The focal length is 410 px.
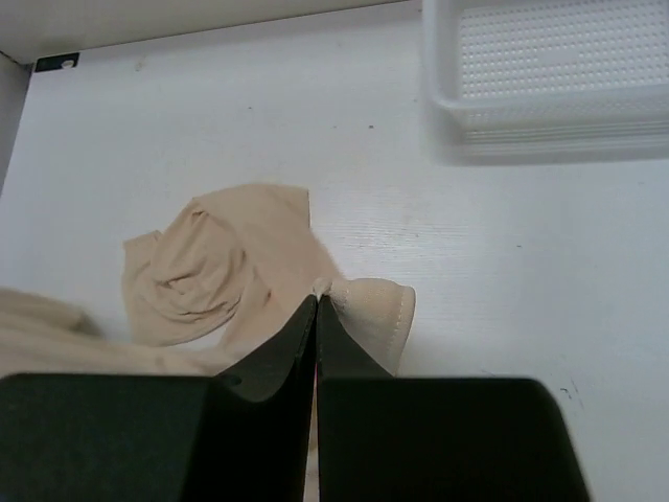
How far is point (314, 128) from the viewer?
62.9 centimetres

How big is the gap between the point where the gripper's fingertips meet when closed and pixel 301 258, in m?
0.43

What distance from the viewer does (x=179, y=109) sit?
27.80 inches

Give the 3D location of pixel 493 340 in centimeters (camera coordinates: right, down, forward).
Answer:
(19.4, 10.1, 49.7)

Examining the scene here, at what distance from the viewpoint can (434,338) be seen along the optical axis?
20.26 inches

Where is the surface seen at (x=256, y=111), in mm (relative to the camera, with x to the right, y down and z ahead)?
(-127, -237, 663)

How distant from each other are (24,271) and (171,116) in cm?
37.7

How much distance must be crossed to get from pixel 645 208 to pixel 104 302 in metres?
0.78

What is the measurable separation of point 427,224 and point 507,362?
199 millimetres

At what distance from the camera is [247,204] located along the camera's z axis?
0.63 metres

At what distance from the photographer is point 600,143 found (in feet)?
1.70

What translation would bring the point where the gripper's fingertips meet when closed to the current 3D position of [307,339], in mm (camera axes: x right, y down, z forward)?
(-1, 4, -46)

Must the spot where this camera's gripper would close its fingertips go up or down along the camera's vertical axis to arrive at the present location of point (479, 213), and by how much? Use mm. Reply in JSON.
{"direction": "up", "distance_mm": 74}

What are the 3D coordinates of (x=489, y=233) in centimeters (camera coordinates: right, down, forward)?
(20.0, -3.0, 52.7)

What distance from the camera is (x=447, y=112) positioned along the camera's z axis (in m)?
0.58

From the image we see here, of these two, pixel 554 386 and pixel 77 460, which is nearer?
pixel 77 460

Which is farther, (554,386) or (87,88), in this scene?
(87,88)

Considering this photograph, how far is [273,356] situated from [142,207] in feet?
2.20

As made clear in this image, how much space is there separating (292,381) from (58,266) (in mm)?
778

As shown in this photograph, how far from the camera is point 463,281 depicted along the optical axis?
1.711ft

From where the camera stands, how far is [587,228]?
1.637ft

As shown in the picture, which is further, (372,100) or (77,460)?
(372,100)

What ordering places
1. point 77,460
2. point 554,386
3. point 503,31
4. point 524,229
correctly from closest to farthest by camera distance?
1. point 77,460
2. point 554,386
3. point 524,229
4. point 503,31

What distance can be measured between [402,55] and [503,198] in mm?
270

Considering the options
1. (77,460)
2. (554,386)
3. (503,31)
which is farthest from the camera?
(503,31)

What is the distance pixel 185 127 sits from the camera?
69.4cm

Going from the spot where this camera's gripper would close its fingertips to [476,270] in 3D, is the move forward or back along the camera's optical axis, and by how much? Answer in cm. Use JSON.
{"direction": "forward", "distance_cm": 37.1}
